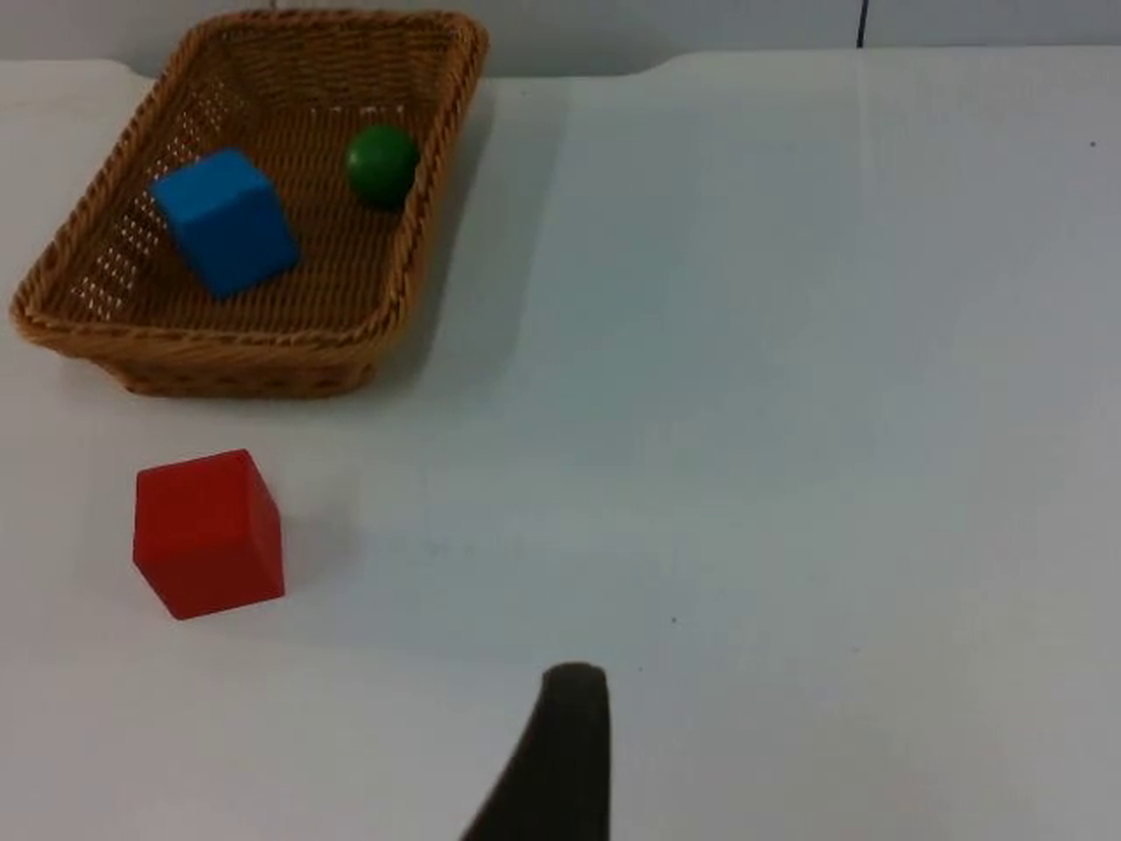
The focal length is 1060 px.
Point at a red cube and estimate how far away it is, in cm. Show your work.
Pixel: (207, 552)
Edge pixels: (190, 461), (221, 611)
Apparent size = √((221 − 190)² + (611 − 461)²) = 153 px
True size ≈ 6.6 cm
Distance from the camera = focal length × true size / apparent size = 1060 × 6.6 / 153 = 45.7 cm
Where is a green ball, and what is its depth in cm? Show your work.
Pixel: (382, 156)
Edge pixels: (369, 203), (391, 127)
Apparent size = √((391 − 369)² + (203 − 127)²) = 79 px
True size ≈ 4.4 cm
Distance from the camera = focal length × true size / apparent size = 1060 × 4.4 / 79 = 59.0 cm
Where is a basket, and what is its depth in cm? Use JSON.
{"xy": [282, 86], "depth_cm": 69.3}
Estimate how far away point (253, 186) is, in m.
0.550
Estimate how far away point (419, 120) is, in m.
0.683
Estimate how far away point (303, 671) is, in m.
0.450
